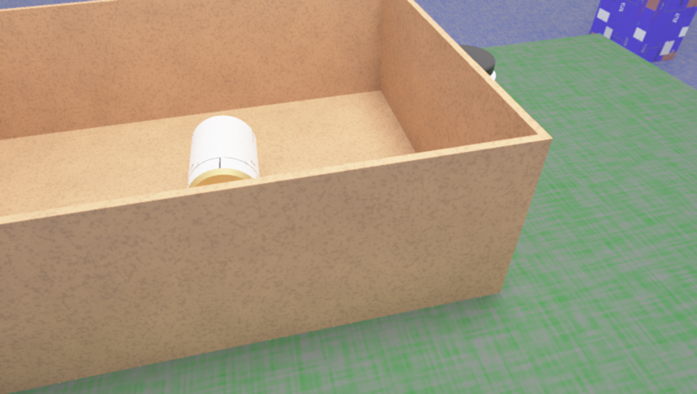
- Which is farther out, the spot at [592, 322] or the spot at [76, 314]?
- the spot at [592, 322]
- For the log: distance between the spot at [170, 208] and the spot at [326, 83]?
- approximately 0.444 meters
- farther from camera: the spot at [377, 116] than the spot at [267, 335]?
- yes
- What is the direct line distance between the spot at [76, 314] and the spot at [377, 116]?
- approximately 0.447 meters
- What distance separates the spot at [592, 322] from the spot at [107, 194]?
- approximately 0.526 meters
